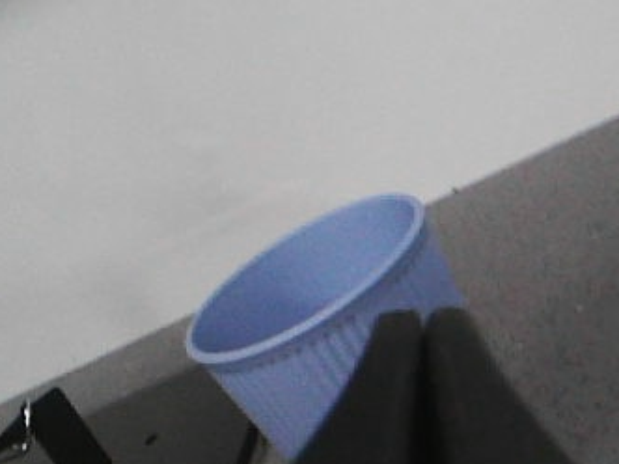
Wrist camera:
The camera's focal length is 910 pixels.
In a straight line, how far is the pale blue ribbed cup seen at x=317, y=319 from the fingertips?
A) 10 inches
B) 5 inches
B)
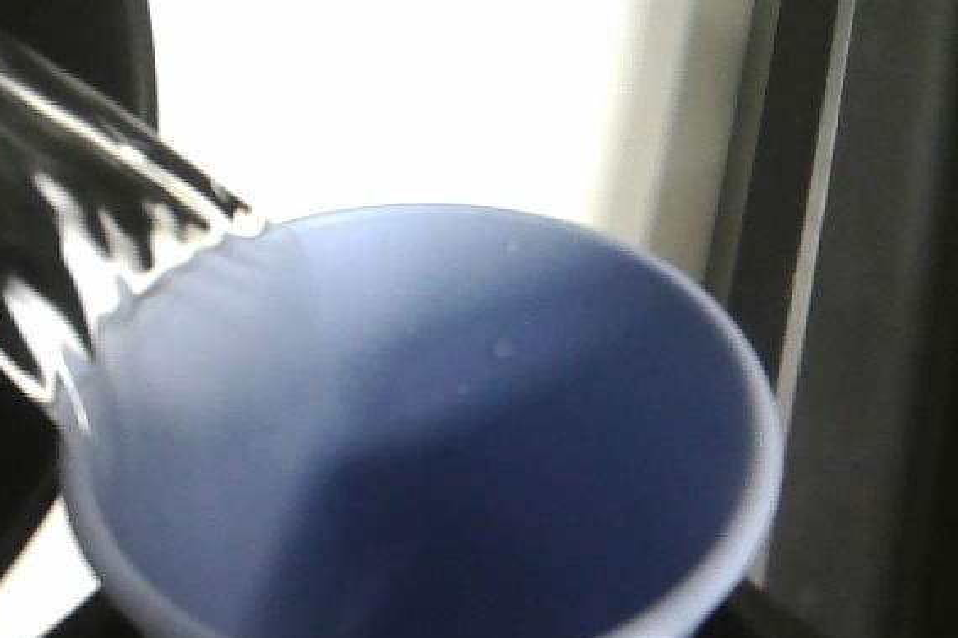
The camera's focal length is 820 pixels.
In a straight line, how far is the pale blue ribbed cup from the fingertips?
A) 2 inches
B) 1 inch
B)
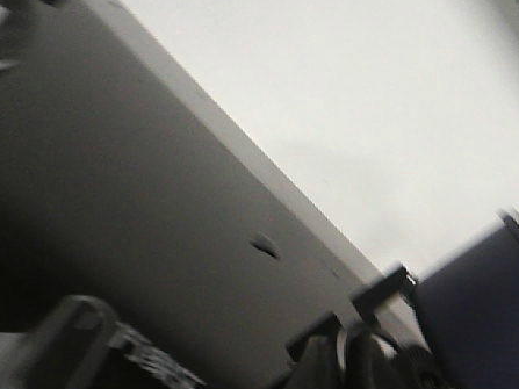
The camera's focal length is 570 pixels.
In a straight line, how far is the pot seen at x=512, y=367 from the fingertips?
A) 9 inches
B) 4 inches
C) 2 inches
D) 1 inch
A)
